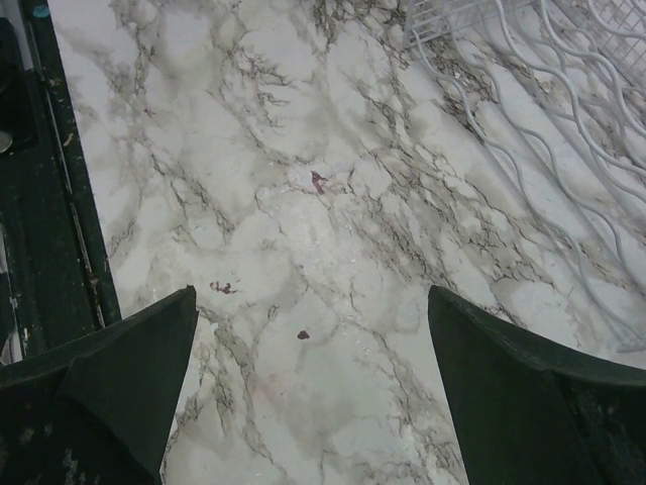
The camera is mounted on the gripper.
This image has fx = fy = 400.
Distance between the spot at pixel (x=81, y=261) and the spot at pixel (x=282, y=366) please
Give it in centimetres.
Approximately 21 centimetres
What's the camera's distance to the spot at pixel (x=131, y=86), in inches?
Approximately 17 inches
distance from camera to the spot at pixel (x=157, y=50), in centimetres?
Approximately 46 centimetres
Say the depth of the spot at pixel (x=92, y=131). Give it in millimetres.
Approximately 417 millimetres
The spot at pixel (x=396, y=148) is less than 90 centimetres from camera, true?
Yep
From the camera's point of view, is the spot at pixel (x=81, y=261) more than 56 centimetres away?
Nope
